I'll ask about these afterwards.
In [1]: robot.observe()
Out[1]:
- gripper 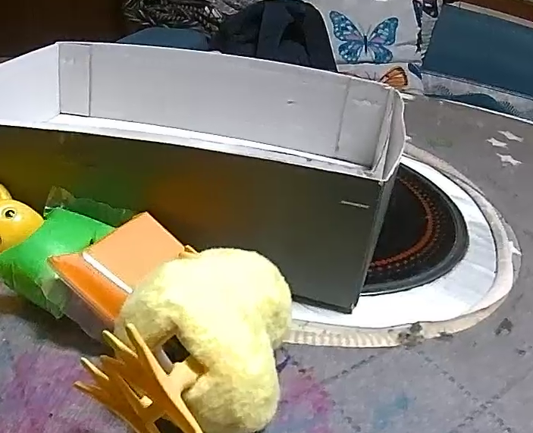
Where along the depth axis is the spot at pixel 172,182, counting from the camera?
Roughly 27.2 centimetres

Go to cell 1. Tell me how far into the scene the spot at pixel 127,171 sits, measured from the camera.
Roughly 27.3 centimetres

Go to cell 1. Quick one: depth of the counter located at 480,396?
Roughly 22.9 centimetres

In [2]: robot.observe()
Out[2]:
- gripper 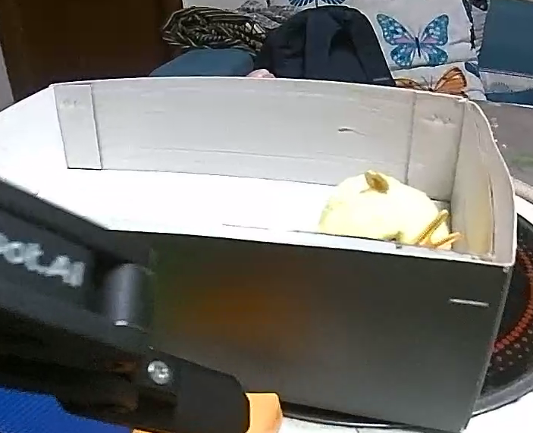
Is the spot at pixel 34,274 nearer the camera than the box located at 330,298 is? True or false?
True

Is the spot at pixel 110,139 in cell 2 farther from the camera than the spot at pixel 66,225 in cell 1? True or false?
True

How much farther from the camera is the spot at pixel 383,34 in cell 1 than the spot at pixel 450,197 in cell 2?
132.3 centimetres

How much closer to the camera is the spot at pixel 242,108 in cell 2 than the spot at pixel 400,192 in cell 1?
6.3 centimetres

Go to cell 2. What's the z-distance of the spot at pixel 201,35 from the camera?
Roughly 156.2 centimetres

